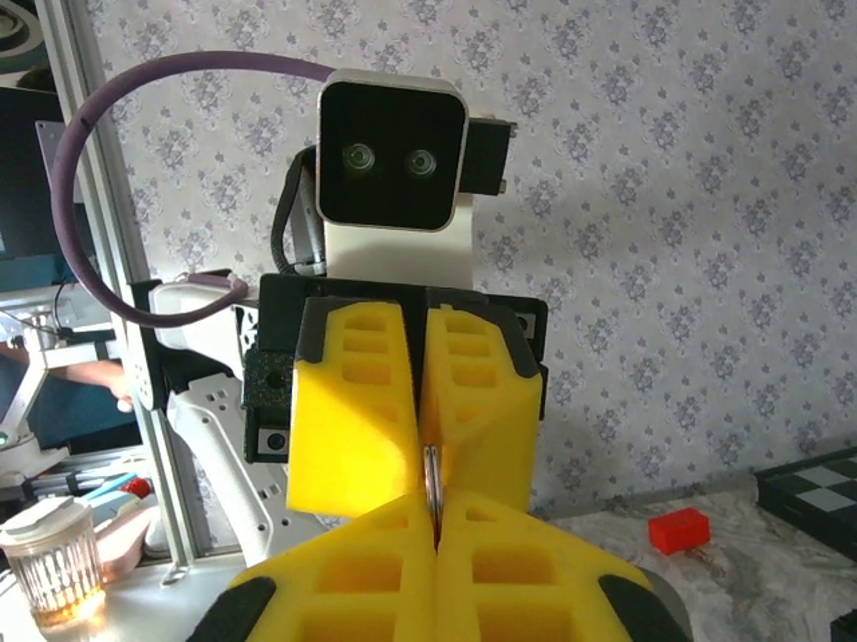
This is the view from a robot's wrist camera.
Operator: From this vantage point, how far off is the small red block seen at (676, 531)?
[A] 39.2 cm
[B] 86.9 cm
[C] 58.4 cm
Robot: [C]
